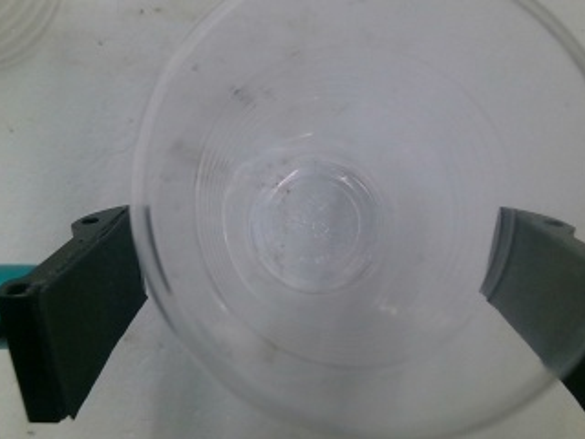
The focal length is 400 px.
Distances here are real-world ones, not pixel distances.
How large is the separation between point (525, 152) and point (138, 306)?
0.148 metres

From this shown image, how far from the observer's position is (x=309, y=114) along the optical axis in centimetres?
15.2

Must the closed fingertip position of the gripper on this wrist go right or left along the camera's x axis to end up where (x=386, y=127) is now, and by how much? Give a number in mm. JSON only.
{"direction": "right", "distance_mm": 31}

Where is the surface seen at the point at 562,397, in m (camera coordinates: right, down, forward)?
(0.100, 0.066, 0.149)

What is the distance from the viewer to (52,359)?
6.5 centimetres

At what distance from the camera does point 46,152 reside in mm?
147

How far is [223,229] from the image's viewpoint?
14.8 cm

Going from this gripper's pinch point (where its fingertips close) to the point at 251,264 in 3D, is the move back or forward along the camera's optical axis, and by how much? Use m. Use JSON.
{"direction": "forward", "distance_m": 0.033}

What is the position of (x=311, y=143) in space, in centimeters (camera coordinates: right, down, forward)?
(0.7, -2.9, 15.2)

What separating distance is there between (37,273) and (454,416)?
0.471ft

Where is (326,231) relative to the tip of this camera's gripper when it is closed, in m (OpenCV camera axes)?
(0.007, -0.003, 0.035)

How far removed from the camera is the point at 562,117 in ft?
0.515

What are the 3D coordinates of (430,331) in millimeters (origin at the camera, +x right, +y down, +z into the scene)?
(51, 41, 148)

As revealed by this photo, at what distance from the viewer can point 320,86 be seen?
0.153 metres

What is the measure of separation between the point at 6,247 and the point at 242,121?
0.329ft

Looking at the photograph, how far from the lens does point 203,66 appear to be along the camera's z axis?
15.2 centimetres

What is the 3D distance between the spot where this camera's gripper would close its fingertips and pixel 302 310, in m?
0.042

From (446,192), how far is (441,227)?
0.013 metres

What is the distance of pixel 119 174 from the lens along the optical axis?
14.7cm

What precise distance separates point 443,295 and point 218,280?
8.3cm

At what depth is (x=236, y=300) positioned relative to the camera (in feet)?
0.478

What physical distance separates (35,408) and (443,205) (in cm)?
13.8
